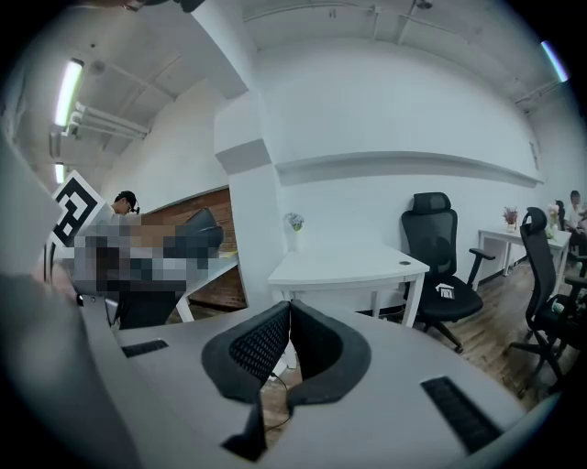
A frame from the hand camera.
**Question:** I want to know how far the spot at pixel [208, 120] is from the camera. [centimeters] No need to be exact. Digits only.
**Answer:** 110

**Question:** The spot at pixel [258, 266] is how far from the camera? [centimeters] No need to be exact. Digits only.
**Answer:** 110

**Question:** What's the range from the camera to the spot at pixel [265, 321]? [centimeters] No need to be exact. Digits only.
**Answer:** 8

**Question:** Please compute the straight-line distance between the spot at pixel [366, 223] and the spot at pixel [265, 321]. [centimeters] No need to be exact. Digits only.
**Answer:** 119

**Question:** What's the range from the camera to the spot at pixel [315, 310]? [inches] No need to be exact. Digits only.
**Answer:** 3

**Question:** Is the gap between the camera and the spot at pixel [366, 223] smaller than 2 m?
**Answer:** Yes

